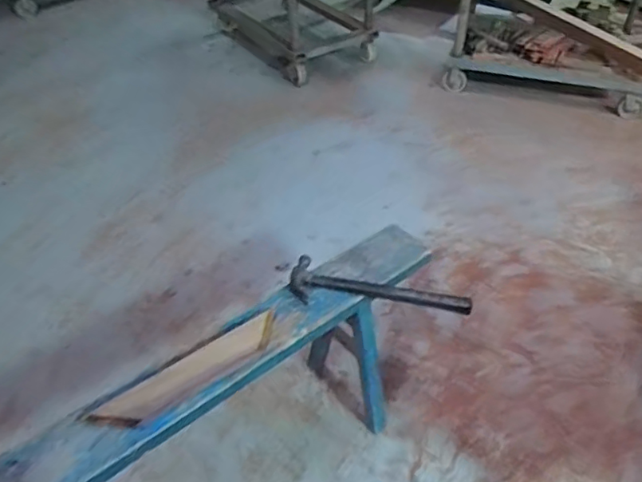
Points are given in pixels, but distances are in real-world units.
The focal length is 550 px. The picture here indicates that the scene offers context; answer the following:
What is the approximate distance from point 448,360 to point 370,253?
59.5 centimetres

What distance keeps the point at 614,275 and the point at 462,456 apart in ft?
3.176

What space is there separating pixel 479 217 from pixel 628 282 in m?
0.606

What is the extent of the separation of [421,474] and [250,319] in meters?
0.663

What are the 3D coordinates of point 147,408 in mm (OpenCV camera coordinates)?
(-317, 308, 1033)

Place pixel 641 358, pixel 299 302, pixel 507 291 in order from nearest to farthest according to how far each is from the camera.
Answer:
pixel 299 302 → pixel 641 358 → pixel 507 291

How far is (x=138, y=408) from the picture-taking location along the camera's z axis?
1037mm

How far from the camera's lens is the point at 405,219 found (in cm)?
222.3

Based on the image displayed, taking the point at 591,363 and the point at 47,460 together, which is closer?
the point at 47,460

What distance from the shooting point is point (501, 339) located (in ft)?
5.761

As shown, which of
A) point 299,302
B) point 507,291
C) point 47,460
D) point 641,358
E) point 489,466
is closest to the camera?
point 47,460

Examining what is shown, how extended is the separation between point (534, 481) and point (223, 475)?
81.4 centimetres

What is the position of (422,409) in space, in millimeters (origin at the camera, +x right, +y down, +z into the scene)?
(299, 497, 1593)

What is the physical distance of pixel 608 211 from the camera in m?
2.271

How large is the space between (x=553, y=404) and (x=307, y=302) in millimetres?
882

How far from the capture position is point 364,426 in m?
1.539

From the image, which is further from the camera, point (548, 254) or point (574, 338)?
point (548, 254)

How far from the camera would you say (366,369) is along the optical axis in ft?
4.420

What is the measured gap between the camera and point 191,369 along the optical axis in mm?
1082

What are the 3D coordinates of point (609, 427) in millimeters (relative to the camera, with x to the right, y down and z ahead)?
(819, 529, 1499)

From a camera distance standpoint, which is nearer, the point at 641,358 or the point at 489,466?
the point at 489,466

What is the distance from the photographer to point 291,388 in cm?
167.2

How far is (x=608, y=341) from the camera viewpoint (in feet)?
5.663
